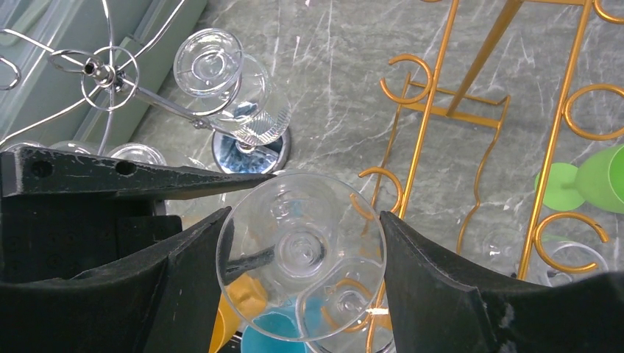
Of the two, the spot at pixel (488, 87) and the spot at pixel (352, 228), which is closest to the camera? The spot at pixel (352, 228)
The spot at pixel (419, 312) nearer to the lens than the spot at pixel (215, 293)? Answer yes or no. Yes
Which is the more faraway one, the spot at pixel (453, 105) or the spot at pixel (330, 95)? The spot at pixel (330, 95)
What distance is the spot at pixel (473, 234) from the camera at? 50.4 cm
